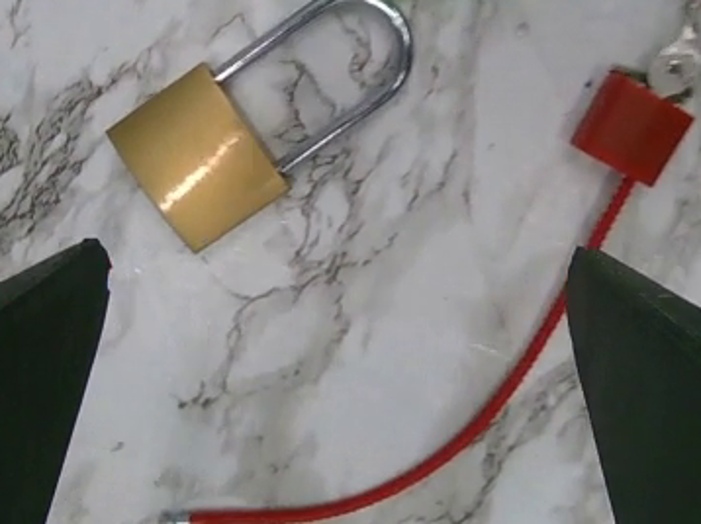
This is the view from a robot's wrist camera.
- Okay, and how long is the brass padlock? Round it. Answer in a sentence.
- The span of the brass padlock along its longest direction is 4 inches.
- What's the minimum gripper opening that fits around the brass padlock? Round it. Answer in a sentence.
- A grasp on the brass padlock requires a jaw opening of about 2 inches.
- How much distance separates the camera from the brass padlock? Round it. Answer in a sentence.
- Relative to the camera, the brass padlock sits at a depth of 11 inches.
